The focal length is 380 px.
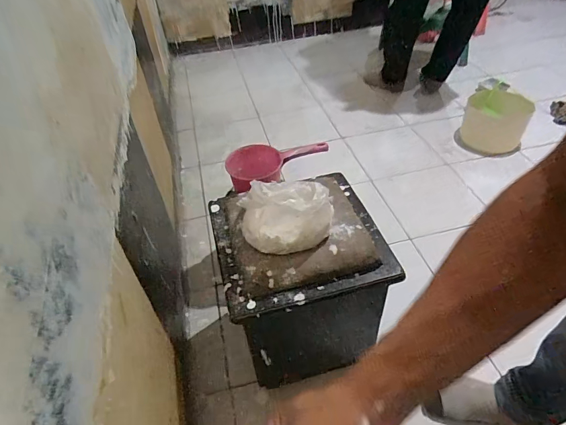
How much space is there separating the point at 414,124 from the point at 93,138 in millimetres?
1296

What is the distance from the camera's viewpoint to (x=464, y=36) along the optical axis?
1682 mm

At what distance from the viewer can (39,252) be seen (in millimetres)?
325

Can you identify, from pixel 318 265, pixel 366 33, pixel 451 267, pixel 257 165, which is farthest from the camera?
pixel 366 33

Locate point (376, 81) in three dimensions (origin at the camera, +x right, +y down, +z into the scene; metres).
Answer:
(0.457, -0.640, 1.847)

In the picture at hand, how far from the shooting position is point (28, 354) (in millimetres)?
279

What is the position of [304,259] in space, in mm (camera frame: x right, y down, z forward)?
(34, 75, 606)

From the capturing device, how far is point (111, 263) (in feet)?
1.676

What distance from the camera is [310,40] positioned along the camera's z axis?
82.44 inches

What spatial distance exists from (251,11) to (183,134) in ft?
3.519

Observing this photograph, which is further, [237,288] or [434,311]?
[237,288]

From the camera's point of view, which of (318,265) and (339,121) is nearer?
(318,265)

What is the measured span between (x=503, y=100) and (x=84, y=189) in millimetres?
1556

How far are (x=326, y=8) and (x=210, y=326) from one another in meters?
2.197

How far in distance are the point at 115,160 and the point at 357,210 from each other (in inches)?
17.24

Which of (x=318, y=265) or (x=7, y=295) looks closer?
(x=7, y=295)

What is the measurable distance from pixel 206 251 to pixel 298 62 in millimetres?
1384

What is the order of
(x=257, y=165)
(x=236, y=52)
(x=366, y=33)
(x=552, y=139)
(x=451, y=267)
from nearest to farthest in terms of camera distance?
(x=451, y=267)
(x=257, y=165)
(x=552, y=139)
(x=236, y=52)
(x=366, y=33)

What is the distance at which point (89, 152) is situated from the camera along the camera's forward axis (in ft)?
1.729

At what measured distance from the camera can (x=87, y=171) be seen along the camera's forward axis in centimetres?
49.1

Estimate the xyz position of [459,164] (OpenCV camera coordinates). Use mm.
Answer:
(637, -174, 1370)

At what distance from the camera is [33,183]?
354 millimetres

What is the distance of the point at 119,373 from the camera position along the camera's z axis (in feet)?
1.475
